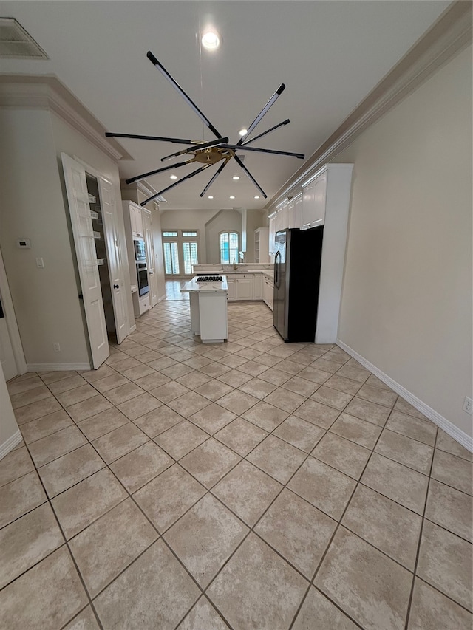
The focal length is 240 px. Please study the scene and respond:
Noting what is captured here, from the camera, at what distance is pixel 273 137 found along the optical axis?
3.32 metres

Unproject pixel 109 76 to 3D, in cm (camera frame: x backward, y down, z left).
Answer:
(-220, -216, 115)

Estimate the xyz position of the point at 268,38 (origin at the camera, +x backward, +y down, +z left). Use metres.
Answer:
(-1.81, -2.06, -0.24)

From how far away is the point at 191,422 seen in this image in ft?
6.82

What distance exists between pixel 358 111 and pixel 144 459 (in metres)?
4.04

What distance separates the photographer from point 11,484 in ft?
5.08

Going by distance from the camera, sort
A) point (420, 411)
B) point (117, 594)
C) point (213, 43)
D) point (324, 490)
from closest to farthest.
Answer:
point (117, 594)
point (324, 490)
point (213, 43)
point (420, 411)

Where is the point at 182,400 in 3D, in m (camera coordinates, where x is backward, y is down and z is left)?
(-2.38, 0.84, 0.53)

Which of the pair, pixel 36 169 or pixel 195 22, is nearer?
pixel 195 22

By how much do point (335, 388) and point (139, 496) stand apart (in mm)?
2003

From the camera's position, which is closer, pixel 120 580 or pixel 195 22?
pixel 120 580

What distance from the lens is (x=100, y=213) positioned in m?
3.56

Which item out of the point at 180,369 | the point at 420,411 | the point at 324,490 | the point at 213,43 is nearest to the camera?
the point at 324,490

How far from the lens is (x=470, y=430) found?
5.83ft

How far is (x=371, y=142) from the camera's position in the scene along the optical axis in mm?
2756

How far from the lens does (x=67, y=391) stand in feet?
8.47

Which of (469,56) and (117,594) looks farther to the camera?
(469,56)

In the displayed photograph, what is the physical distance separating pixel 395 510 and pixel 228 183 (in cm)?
600

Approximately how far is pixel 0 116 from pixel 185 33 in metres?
2.06

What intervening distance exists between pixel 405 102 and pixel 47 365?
4735 millimetres

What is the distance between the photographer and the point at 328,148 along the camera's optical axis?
3564 millimetres

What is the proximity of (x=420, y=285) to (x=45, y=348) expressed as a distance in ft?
13.4

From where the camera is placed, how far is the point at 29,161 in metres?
2.51
